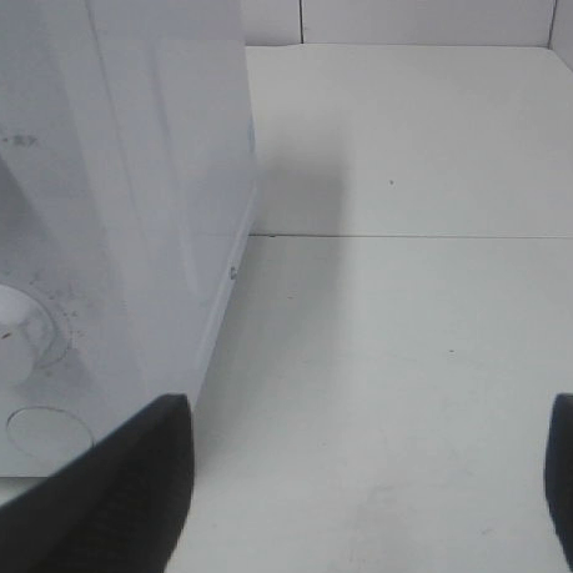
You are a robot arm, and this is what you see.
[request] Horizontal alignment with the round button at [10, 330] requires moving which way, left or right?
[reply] left
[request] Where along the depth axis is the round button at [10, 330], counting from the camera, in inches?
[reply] 8.6 inches
